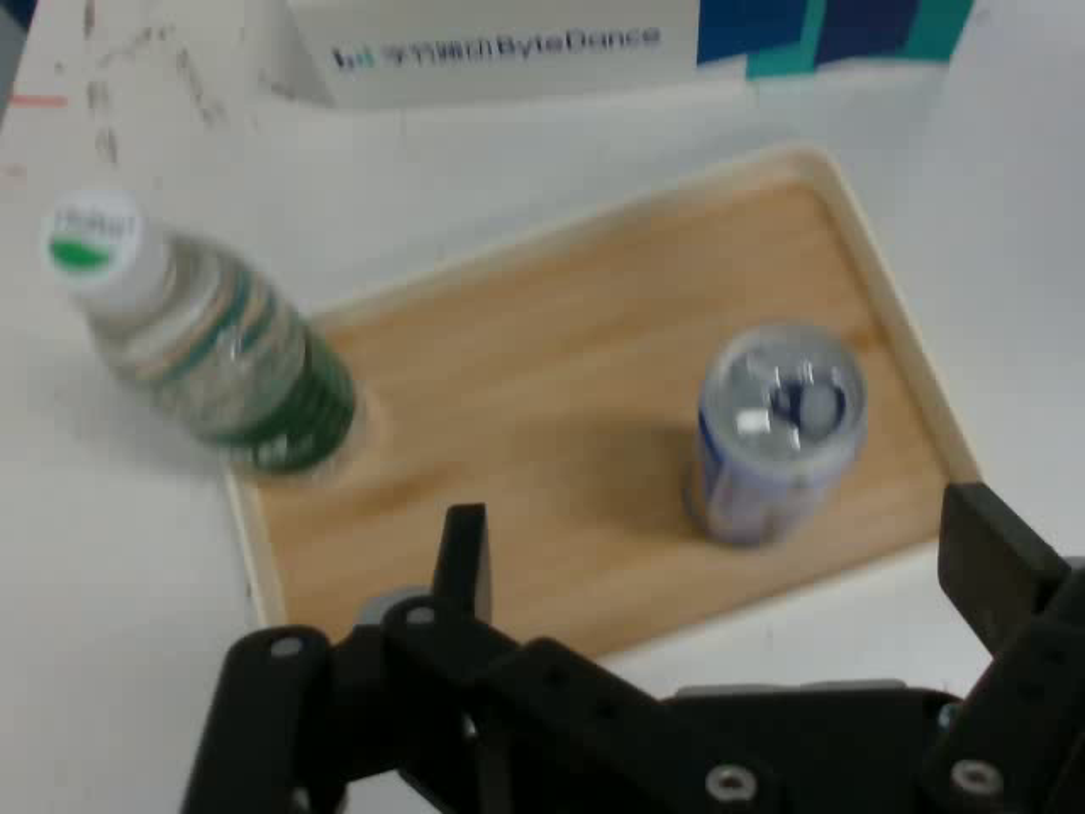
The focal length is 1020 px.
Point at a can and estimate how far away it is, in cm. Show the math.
Position in the image: (772, 431)
Edge pixels: (701, 434), (865, 434)
Apparent size = 865 − 701 = 164 px
Real size ≈ 5.0 cm
Distance = focal length × real size / apparent size = 1020 × 5.0 / 164 = 31.1 cm
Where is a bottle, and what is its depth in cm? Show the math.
Position in the image: (212, 350)
Edge pixels: (144, 393), (247, 265)
Apparent size = √((247 − 144)² + (393 − 265)²) = 164 px
Real size ≈ 5.4 cm
Distance = focal length × real size / apparent size = 1020 × 5.4 / 164 = 33.6 cm
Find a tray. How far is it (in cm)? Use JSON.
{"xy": [560, 392], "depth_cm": 44.9}
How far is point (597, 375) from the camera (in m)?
0.449
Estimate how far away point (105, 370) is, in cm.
48.1
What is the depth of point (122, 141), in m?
0.518
